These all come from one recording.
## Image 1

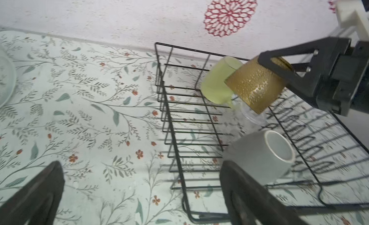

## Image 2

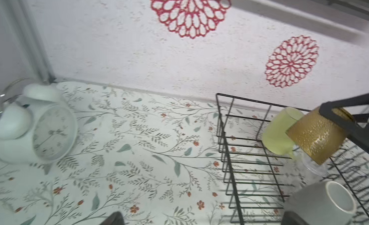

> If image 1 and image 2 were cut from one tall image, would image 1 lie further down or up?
down
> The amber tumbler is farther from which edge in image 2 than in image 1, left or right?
left
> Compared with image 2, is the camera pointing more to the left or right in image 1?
right
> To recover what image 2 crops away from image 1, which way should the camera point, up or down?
down
